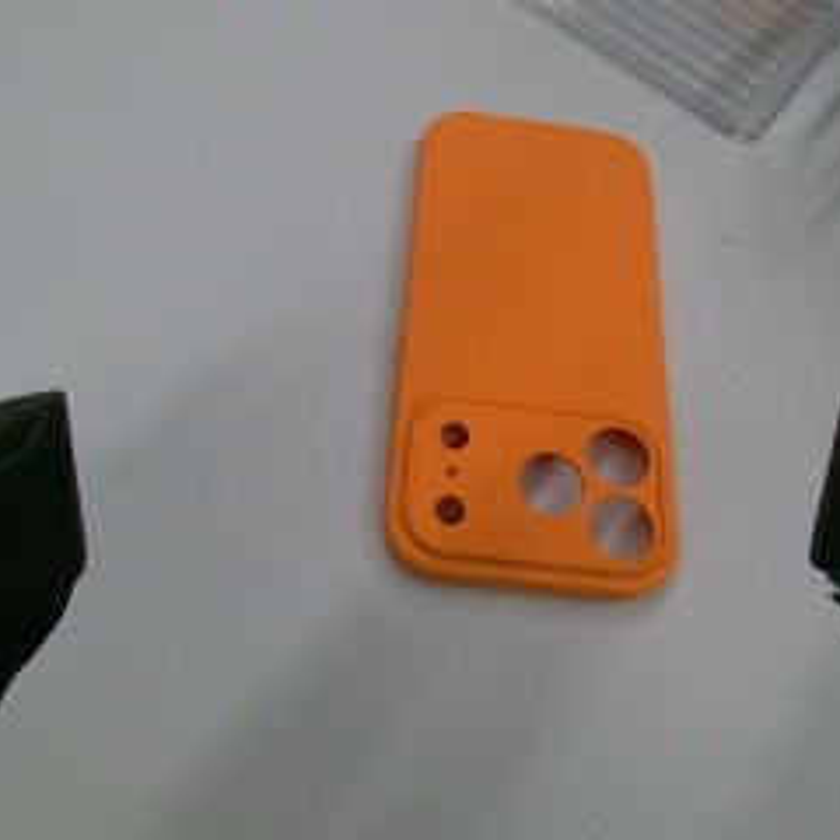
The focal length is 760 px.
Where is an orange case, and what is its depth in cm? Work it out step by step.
Location: (530, 348)
Edge pixels: (399, 348), (661, 364)
Apparent size = sqrt((661 - 399)^2 + (364 - 348)^2) = 262 px
Real size ≈ 7.5 cm
Distance = focal length * real size / apparent size = 760 * 7.5 / 262 = 21.8 cm
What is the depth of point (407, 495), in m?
0.190
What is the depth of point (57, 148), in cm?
24.1
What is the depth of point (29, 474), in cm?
7.4
